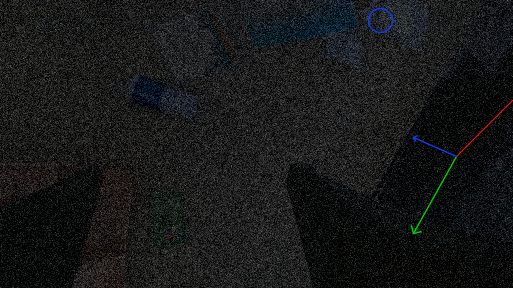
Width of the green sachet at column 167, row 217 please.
I'd say 33 mm.

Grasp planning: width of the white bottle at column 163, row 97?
Around 33 mm, I'd say.

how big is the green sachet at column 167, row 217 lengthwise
Estimated 57 mm.

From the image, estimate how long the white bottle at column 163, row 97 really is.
Estimated 82 mm.

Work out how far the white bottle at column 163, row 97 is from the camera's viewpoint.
Roughly 353 mm from the viewpoint.

